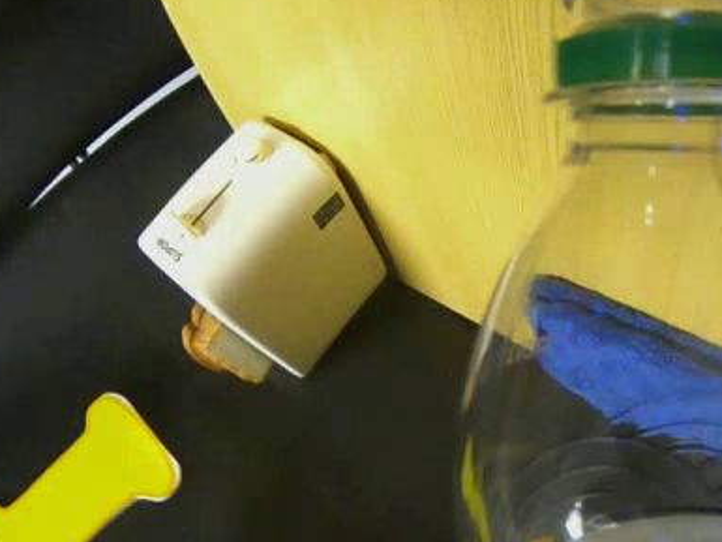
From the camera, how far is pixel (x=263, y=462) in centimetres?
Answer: 54.2
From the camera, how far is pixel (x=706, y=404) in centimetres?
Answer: 5.7
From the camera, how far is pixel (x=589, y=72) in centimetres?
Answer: 6.9
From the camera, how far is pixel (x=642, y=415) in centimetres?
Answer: 6.1
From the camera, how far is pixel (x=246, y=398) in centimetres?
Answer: 58.0
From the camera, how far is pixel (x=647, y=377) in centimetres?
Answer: 6.1
